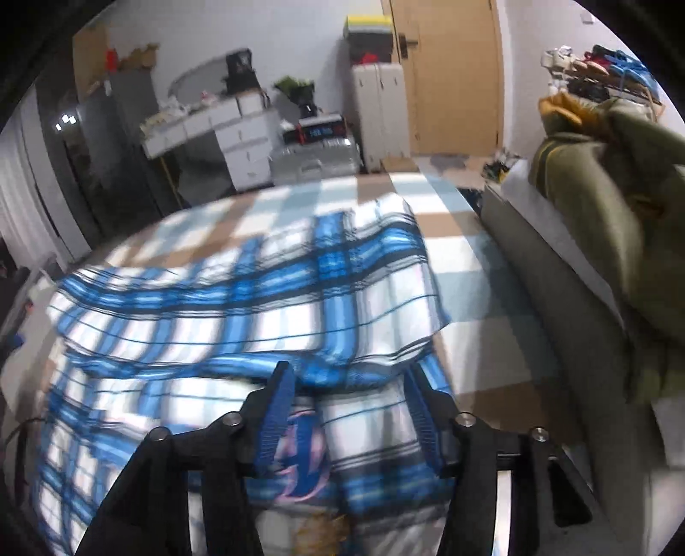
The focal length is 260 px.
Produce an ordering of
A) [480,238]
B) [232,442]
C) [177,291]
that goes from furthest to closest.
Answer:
1. [480,238]
2. [177,291]
3. [232,442]

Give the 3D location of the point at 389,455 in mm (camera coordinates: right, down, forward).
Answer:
(21, 88, 125)

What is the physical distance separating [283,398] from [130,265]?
18.45 inches

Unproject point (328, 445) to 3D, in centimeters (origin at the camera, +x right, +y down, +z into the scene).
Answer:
(-1.3, 8.6, 13.3)

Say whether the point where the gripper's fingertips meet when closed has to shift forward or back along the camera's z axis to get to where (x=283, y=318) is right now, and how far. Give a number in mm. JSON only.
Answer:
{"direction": "forward", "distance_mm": 58}

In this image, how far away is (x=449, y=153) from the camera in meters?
1.667

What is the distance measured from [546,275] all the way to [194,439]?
255 millimetres

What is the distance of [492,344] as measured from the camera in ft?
0.617

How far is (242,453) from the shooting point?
0.204ft

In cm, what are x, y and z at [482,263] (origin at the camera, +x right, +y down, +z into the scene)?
(13.9, -3.3, 25.6)

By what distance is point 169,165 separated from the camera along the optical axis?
135.6cm

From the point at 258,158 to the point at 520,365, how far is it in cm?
160.2

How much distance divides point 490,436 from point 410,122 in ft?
6.374

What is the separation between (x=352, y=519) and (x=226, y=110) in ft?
5.488

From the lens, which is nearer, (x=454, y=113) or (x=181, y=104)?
(x=181, y=104)

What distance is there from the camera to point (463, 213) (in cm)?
33.2

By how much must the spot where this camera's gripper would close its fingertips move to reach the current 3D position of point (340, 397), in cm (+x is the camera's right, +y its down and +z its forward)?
(-0.8, 2.6, 2.3)

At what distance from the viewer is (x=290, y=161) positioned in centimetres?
117.0

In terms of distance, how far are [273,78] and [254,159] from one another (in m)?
0.639

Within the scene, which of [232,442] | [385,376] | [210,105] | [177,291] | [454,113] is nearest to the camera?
[232,442]

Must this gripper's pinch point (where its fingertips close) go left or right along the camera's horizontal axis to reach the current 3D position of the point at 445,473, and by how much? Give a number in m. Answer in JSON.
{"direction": "right", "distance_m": 0.027}

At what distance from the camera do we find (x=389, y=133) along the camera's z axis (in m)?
1.219

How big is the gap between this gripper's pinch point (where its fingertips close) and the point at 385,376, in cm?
2.1

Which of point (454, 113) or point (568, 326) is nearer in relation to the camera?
point (568, 326)

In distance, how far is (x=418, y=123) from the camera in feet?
4.995

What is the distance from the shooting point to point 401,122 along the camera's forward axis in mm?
1175

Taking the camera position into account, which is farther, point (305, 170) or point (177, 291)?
point (305, 170)
